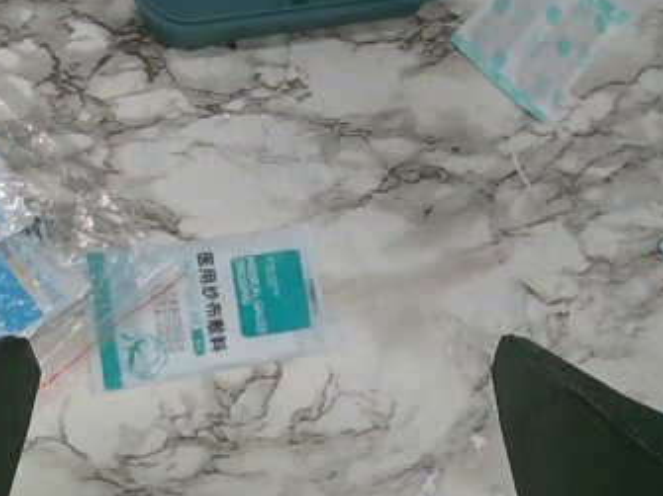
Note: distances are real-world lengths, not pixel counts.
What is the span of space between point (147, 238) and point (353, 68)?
131mm

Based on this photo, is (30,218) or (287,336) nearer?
(30,218)

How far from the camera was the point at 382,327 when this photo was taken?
0.361 m

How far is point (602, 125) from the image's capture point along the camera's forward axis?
0.416 meters

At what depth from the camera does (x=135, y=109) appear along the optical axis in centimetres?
34.7

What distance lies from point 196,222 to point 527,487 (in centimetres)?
24.0

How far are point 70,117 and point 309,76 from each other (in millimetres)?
114

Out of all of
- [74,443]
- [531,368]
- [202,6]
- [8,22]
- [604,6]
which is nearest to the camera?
[531,368]

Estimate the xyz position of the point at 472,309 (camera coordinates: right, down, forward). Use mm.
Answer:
(67, 29, 375)

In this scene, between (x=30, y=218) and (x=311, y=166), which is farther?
(x=311, y=166)

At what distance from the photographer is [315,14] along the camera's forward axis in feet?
1.166

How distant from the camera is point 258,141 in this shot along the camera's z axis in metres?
0.361

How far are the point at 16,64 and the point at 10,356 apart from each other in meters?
0.240

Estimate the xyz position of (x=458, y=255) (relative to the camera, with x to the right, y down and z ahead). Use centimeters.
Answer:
(6.1, 0.4, 37.8)

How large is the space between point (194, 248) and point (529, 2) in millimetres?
223

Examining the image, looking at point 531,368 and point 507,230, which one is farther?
point 507,230

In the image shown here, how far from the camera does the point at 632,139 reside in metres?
0.419

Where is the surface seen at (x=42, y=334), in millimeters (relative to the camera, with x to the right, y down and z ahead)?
(-120, 36, 315)

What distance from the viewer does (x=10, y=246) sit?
12.23 inches

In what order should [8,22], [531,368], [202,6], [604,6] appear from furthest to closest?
[604,6]
[202,6]
[8,22]
[531,368]

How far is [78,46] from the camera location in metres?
0.345

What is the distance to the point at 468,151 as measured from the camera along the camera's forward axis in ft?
1.280

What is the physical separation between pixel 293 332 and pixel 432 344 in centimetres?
6.7
